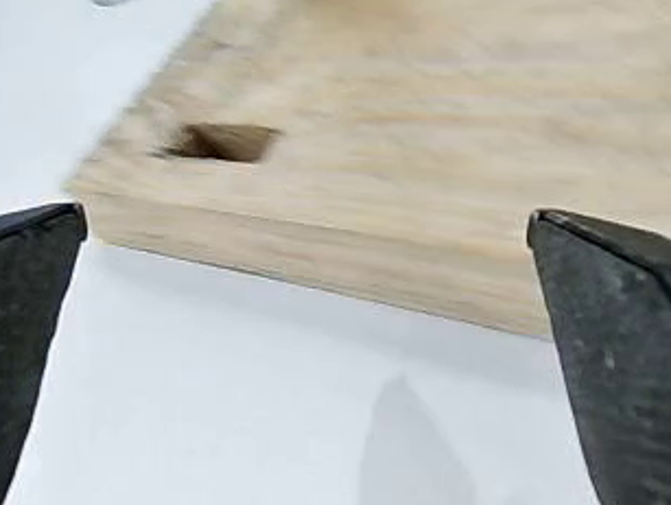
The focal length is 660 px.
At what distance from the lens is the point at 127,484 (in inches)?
6.29

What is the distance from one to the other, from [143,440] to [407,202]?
8.7 cm

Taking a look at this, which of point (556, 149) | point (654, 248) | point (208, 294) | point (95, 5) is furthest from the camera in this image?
point (95, 5)

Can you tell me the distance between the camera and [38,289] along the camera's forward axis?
0.281 ft

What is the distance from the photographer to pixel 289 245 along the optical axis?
0.542 ft

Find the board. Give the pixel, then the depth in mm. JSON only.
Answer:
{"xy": [540, 71], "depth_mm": 157}

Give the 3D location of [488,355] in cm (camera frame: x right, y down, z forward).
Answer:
(3.4, 2.3, 15.2)

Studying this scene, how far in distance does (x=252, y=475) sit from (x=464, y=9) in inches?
5.28

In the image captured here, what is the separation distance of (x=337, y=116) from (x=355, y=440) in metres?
0.08

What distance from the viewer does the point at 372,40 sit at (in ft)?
0.62

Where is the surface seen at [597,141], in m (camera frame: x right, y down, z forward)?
(0.055, -0.024, 0.139)

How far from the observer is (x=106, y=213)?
0.642 feet

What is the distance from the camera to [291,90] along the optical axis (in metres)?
0.19

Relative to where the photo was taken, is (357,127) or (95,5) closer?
(357,127)

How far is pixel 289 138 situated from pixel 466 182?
0.05 metres

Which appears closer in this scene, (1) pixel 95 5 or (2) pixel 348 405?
(2) pixel 348 405

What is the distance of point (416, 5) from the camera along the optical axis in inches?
7.60

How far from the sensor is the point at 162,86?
21.2cm
